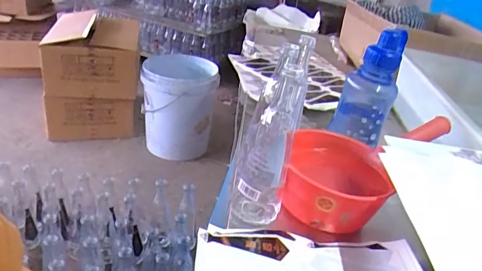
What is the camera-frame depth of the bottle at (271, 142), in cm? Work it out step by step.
Opposite edges: (302, 35), (258, 225)
Real size across the view ≈ 24.4 cm
Size in the image = √((302 − 258)² + (225 − 35)²) = 195 px
Focal length ≈ 400 px
Depth = focal length × real size ÷ size in the image = 400 × 24.4 ÷ 195 = 50.1 cm
